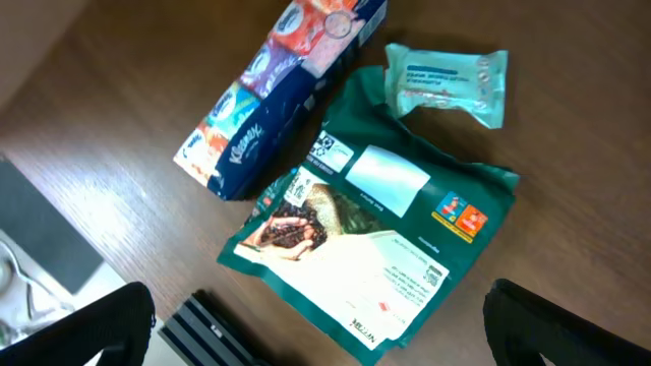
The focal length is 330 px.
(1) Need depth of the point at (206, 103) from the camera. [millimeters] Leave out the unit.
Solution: 392
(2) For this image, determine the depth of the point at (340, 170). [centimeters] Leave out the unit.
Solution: 27.8
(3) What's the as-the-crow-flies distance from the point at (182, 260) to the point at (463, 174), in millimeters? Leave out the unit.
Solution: 321
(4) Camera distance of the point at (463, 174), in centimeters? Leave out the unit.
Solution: 29.7
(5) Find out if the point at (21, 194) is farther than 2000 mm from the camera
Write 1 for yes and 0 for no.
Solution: 0
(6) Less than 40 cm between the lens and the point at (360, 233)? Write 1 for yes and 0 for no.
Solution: 1
